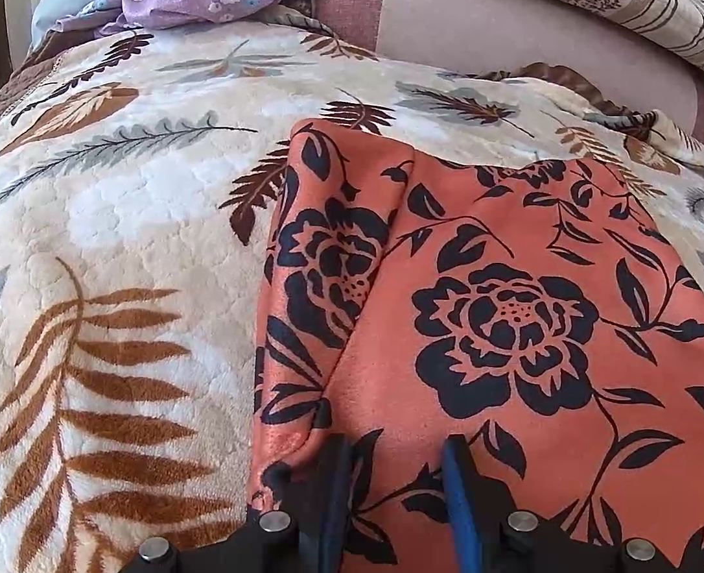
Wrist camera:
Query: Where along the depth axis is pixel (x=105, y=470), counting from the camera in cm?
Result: It's roughly 11.3 cm from the lens.
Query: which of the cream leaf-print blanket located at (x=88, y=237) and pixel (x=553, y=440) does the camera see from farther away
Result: I think the cream leaf-print blanket located at (x=88, y=237).
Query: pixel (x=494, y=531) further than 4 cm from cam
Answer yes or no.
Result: yes
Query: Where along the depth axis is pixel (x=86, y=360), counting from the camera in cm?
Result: I'd estimate 14.1 cm.
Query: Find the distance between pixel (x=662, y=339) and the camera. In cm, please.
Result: Around 13.1 cm.
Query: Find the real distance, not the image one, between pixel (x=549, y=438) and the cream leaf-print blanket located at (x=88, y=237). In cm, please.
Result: roughly 24.8 cm
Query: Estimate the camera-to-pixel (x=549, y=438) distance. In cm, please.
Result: Looks like 10.5 cm.
